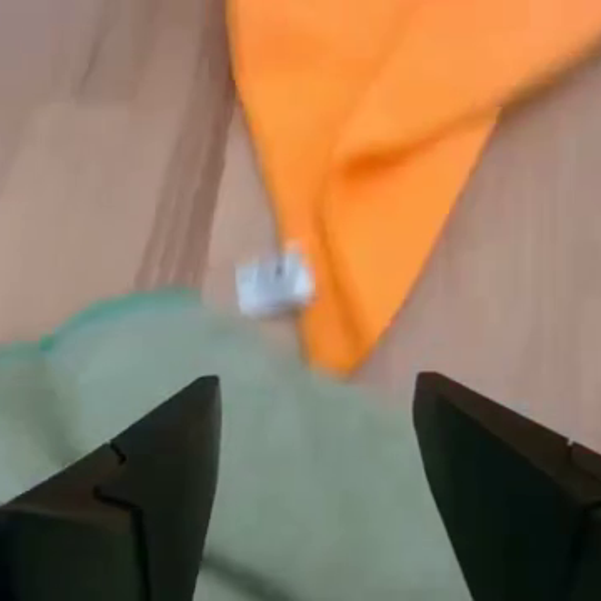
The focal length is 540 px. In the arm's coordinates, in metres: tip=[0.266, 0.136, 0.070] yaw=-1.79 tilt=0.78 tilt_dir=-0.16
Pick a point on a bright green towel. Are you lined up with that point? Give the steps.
Bright green towel: at (326, 526)
Going straight down, the gripper lands at: (309, 455)
Gap right in the picture ≈ 0.005 m
Gap up in the picture ≈ -0.022 m
Picture right, in the arm's axes = (cos(yaw), sin(yaw)) = (cos(-1.79), sin(-1.79)) = (-0.217, -0.976)
Picture up, in the arm's axes = (-sin(yaw), cos(yaw)) = (0.976, -0.217)
Move = gap right × picture right + gap up × picture up = 0.005 × (-0.217, -0.976) + (-0.022) × (0.976, -0.217) = (-0.023, 0.000) m
New position = tip + move = (0.266, 0.136) + (-0.023, 0.000) = (0.243, 0.136) m
Distance to move = √((-0.023)² + 0.000²) = 0.023 m
Lined up (within 0.02 m)? 0.023 ≥ 0.02, so no
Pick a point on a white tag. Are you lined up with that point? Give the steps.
White tag: at (274, 281)
Going straight down, the gripper lands at: (309, 455)
Gap right in the picture ≈ -0.012 m
Gap up in the picture ≈ 0.066 m
Picture right, in the arm's axes = (cos(yaw), sin(yaw)) = (cos(-1.79), sin(-1.79)) = (-0.217, -0.976)
Picture up, in the arm's axes = (-sin(yaw), cos(yaw)) = (0.976, -0.217)
Move = gap right × picture right + gap up × picture up = -0.012 × (-0.217, -0.976) + 0.066 × (0.976, -0.217) = (0.067, -0.003) m
New position = tip + move = (0.266, 0.136) + (0.067, -0.003) = (0.333, 0.133) m
Distance to move = √(0.067² + (-0.003)²) = 0.067 m
Lined up (within 0.02 m)? 0.067 ≥ 0.02, so no
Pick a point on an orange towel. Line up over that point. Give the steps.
Orange towel: at (379, 80)
Going straight down, the gripper lands at: (309, 455)
Gap right in the picture ≈ 0.037 m
Gap up in the picture ≈ 0.166 m
Picture right, in the arm's axes = (cos(yaw), sin(yaw)) = (cos(-1.79), sin(-1.79)) = (-0.217, -0.976)
Picture up, in the arm's axes = (-sin(yaw), cos(yaw)) = (0.976, -0.217)
Move = gap right × picture right + gap up × picture up = 0.037 × (-0.217, -0.976) + 0.166 × (0.976, -0.217) = (0.154, -0.072) m
New position = tip + move = (0.266, 0.136) + (0.154, -0.072) = (0.420, 0.064) m
Distance to move = √(0.154² + (-0.072)²) = 0.170 m
Lined up already (within 0.02 m)? 0.170 ≥ 0.02, so no
